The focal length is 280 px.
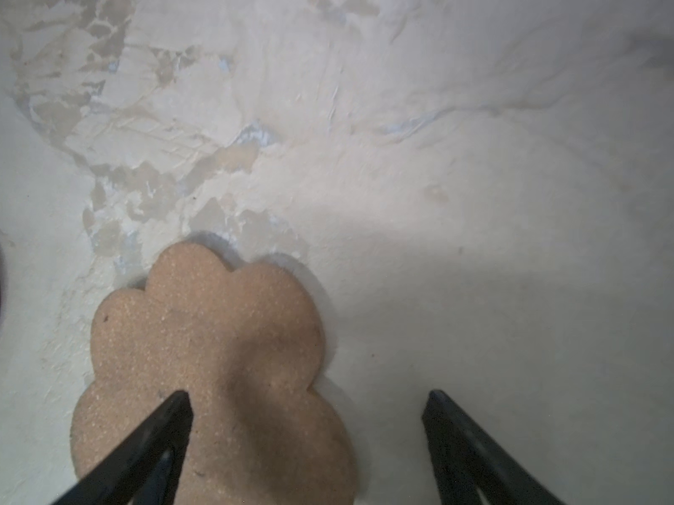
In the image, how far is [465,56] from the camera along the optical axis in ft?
0.42

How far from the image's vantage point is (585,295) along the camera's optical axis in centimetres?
10.6

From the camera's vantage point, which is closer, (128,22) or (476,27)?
(476,27)

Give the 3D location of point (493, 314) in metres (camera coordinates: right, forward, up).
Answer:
(0.054, 0.108, -0.020)

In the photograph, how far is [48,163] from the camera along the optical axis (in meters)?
0.15

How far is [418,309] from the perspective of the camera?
111mm

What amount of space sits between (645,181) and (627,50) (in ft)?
0.17

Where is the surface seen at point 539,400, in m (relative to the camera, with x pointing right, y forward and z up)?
(0.065, 0.101, -0.045)

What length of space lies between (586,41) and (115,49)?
0.24m

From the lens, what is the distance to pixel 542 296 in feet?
0.35

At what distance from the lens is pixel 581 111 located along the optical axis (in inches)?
4.63

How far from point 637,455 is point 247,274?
0.14m

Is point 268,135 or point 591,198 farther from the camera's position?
point 268,135

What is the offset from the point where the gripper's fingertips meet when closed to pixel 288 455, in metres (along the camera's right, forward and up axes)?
(-0.007, 0.007, -0.019)

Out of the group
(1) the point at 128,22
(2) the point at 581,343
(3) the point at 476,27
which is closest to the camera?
(2) the point at 581,343

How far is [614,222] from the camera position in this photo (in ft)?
0.36

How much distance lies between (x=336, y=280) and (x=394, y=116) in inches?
2.81

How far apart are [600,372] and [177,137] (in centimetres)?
19.5

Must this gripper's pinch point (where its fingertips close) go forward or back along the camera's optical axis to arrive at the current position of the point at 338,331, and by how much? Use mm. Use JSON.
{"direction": "forward", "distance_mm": 19}

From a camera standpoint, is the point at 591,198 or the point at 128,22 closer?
the point at 591,198

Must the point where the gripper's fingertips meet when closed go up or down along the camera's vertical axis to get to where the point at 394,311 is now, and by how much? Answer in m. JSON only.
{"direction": "up", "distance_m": 0.028}

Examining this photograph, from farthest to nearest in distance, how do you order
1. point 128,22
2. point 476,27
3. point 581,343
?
point 128,22
point 476,27
point 581,343

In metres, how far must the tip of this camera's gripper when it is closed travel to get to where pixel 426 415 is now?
0.04

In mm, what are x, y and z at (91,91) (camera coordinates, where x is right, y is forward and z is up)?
(-148, 156, 91)

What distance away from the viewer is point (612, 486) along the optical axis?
95 mm

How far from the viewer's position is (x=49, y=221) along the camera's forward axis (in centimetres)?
14.2
